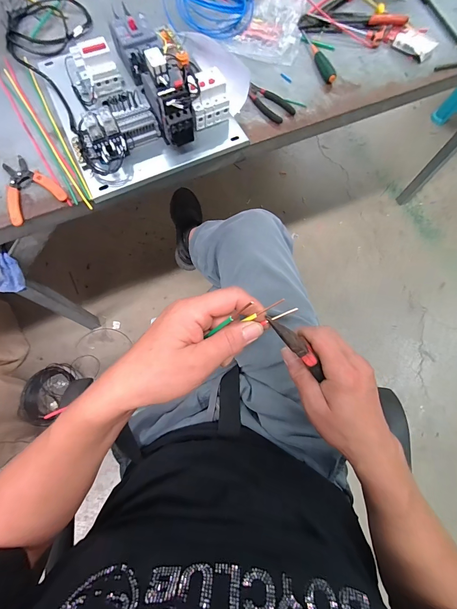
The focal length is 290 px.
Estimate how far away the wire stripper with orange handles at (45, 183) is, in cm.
54.4
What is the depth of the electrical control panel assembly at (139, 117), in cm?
56.1
